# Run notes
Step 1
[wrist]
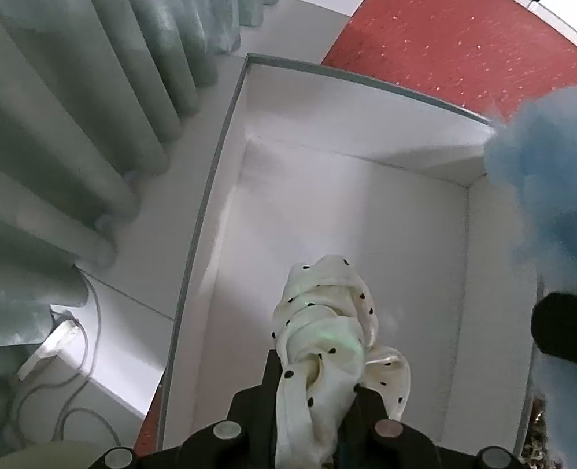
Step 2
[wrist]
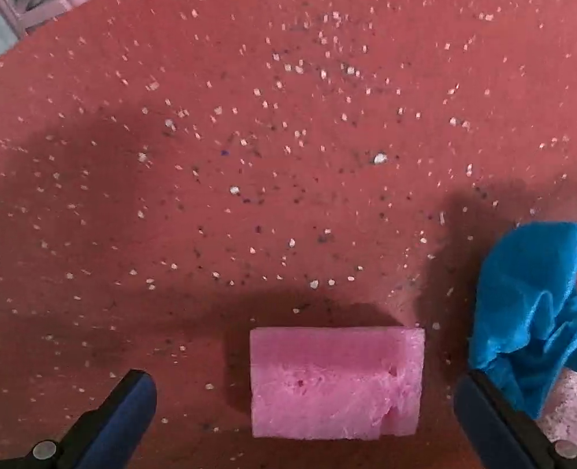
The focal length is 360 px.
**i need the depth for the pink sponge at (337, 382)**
12.6 cm

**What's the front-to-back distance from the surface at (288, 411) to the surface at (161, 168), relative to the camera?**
4.6 cm

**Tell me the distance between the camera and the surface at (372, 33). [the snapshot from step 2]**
18.6 cm

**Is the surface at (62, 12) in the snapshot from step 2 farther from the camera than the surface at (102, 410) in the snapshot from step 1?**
no

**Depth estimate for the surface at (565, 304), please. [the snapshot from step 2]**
11.3 cm

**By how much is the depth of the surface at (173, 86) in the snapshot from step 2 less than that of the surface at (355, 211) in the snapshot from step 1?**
9.4 cm

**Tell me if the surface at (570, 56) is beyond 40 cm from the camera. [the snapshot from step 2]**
no

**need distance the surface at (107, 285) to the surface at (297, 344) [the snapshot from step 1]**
82.4 cm

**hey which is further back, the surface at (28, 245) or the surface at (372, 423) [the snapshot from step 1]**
the surface at (28, 245)

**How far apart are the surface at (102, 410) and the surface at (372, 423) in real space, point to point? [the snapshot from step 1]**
88.1 cm

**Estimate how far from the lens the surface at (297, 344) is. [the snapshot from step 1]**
9.9 cm

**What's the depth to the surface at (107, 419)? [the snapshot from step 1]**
70.8 cm

